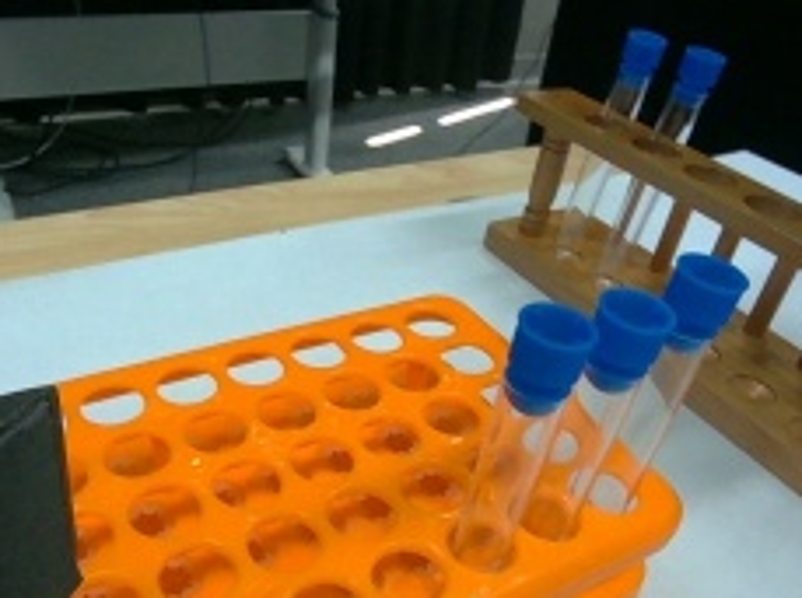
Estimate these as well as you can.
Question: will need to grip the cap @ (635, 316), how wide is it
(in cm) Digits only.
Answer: 1.2

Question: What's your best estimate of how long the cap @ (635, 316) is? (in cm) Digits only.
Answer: 2.1

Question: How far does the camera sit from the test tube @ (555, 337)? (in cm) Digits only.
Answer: 15.5

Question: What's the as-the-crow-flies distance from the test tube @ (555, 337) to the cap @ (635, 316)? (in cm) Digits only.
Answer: 1.9

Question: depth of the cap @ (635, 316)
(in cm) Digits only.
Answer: 15.9

